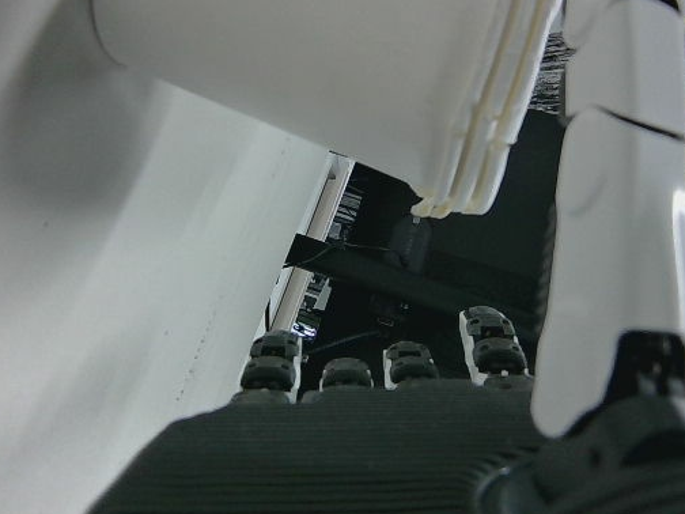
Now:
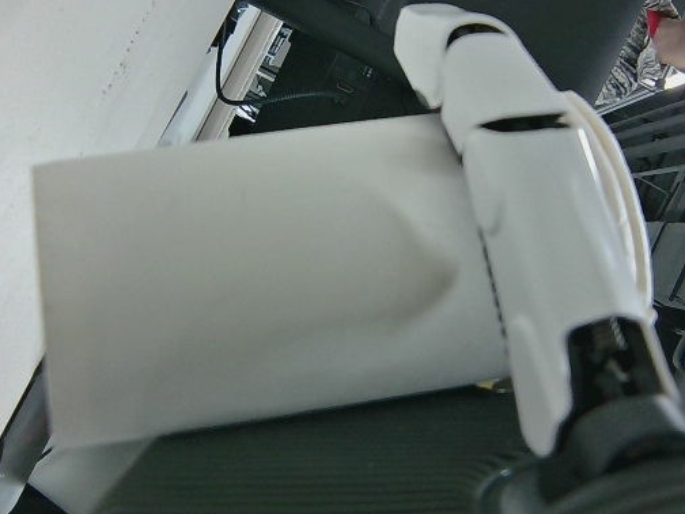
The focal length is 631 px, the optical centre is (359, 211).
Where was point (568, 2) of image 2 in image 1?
hidden
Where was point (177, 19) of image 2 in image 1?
[233, 315]
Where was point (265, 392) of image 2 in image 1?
out of view
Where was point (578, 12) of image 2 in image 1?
hidden
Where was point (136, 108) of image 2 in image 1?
[203, 398]
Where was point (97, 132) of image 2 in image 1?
hidden
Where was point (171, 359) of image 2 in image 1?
out of view
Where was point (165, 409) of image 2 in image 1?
out of view
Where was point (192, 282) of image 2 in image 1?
out of view
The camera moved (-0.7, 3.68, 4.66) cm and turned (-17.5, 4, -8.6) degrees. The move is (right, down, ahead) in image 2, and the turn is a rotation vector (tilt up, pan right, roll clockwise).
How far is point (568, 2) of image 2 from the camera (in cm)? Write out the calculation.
In image 1: hidden, so can't triangulate
Estimated depth ≈ 65.3 cm
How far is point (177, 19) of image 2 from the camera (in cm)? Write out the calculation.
In image 1: (233, 315)
Lens distortion: small
Corrected for the turn = (233, 315) rotated by (17.5, -4, 8.6) degrees = (186, 98)
Parallax in y = 98 - 19 = 79 px
Pixels from centre = 98 - 211 = -113 px
Depth = (focal length * move down - pixels from centre * move ahead) / parallax = (631 * 3.68 - (-113) * 4.66) / 79 = (2322.08 - (-526.58)) / 79 = 2848.66 / 79 = 36.1 cm
